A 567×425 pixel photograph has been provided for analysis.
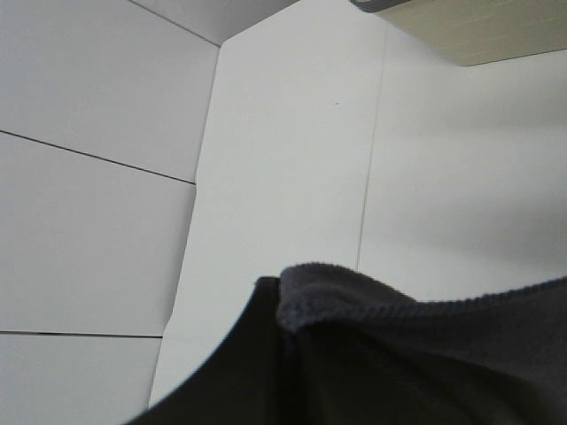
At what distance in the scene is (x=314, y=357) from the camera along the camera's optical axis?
78 millimetres

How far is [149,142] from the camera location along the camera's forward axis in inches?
43.45

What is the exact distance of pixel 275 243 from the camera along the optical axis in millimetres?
860

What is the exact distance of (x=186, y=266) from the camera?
1.12m

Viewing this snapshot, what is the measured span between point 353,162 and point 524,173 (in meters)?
0.28

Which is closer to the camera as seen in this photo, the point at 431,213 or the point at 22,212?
the point at 431,213

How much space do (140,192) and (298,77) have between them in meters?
0.48

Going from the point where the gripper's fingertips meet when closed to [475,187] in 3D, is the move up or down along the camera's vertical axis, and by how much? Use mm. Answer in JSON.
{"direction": "up", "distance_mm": 40}

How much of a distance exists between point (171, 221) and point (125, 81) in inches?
14.37

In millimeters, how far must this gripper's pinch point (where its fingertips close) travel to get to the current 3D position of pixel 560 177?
493

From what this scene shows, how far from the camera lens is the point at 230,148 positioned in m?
1.08

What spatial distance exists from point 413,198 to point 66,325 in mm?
798

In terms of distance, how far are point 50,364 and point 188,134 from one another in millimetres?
624

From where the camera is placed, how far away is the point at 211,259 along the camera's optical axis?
1.03 m

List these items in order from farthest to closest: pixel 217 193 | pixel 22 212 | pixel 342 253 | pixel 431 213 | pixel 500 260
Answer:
pixel 217 193
pixel 22 212
pixel 342 253
pixel 431 213
pixel 500 260

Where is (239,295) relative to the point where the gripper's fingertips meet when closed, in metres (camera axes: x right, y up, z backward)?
(-0.088, -0.182, -0.793)

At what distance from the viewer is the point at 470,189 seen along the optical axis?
0.58m

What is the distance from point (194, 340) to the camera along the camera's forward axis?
1.01 meters

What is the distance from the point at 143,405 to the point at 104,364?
15.3cm

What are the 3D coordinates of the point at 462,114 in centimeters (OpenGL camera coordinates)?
(25.1, 10.9, -61.2)

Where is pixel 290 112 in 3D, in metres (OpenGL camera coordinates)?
(0.018, 0.170, -0.922)

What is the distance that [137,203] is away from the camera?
108.3 centimetres

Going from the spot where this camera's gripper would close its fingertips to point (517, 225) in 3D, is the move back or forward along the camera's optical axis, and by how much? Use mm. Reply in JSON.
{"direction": "forward", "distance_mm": 400}

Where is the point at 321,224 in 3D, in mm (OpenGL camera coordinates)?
(70, -56, -776)

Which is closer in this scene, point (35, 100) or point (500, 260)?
point (500, 260)

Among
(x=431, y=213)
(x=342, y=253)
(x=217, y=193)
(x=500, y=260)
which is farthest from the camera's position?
(x=217, y=193)

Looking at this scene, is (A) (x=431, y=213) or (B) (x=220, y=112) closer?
(A) (x=431, y=213)
